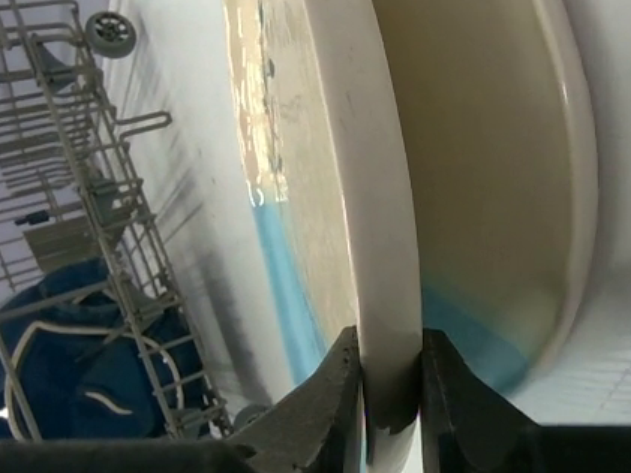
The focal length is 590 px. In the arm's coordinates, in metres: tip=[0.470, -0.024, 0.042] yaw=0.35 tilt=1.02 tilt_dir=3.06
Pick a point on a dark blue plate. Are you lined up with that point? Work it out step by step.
Dark blue plate: pixel (45, 383)
Where the gripper would land if lowered straight down: (511, 294)
Error right in the picture ≈ -0.301 m
Error up in the picture ≈ -0.177 m
Picture right, in the arm's axes = (cos(yaw), sin(yaw)) = (cos(0.35), sin(0.35)) = (0.939, 0.343)
Picture up, in the arm's axes = (-sin(yaw), cos(yaw)) = (-0.343, 0.939)
Move = error right · picture right + error up · picture up = -0.301 · (0.939, 0.343) + (-0.177) · (-0.343, 0.939) = (-0.222, -0.269) m
Target = tip + move = (0.470, -0.024) + (-0.222, -0.269) = (0.248, -0.293) m
Distance to move = √((-0.222)² + (-0.269)²) = 0.349 m
Lined up (within 0.02 m)? 0.349 ≥ 0.02, so no
